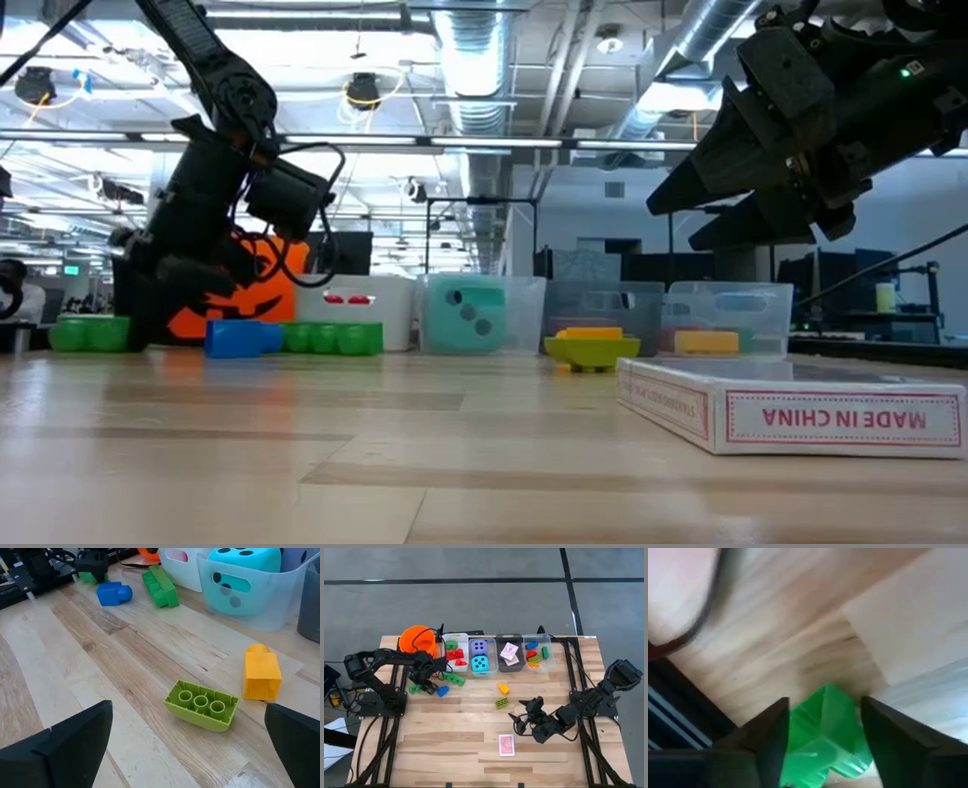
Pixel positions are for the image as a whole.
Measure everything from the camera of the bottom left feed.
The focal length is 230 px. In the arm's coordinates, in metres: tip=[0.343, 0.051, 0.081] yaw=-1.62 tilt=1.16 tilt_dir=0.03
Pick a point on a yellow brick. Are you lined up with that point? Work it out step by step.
Yellow brick: pixel (261, 672)
Where the gripper would land if lowered straight down: (205, 784)
Offset right in the picture ≈ 0.064 m
Offset up in the picture ≈ 0.086 m
Picture right, in the arm's axes = (cos(yaw), sin(yaw)) = (cos(-1.62), sin(-1.62)) = (-0.049, -0.999)
Picture up, in the arm's axes = (-sin(yaw), cos(yaw)) = (0.999, -0.049)
Move = offset right · picture right + offset up · picture up = 0.064 · (-0.049, -0.999) + 0.086 · (0.999, -0.049) = (0.083, -0.068) m
Target = tip + move = (0.343, 0.051) + (0.083, -0.068) = (0.426, -0.017) m
Length of the move = √(0.083² + (-0.068)²) = 0.107 m
Lined up (within 0.02 m)? 0.107 ≥ 0.02, so no
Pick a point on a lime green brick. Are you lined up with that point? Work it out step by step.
Lime green brick: pixel (201, 705)
Where the gripper would land if lowered straight down: (205, 784)
Offset right in the picture ≈ 0.005 m
Offset up in the picture ≈ 0.059 m
Picture right, in the arm's axes = (cos(yaw), sin(yaw)) = (cos(-1.62), sin(-1.62)) = (-0.049, -0.999)
Picture up, in the arm's axes = (-sin(yaw), cos(yaw)) = (0.999, -0.049)
Move = offset right · picture right + offset up · picture up = 0.005 · (-0.049, -0.999) + 0.059 · (0.999, -0.049) = (0.059, -0.008) m
Target = tip + move = (0.343, 0.051) + (0.059, -0.008) = (0.402, 0.043) m
Length of the move = √(0.059² + (-0.008)²) = 0.060 m
Lined up (within 0.02 m)? 0.060 ≥ 0.02, so no
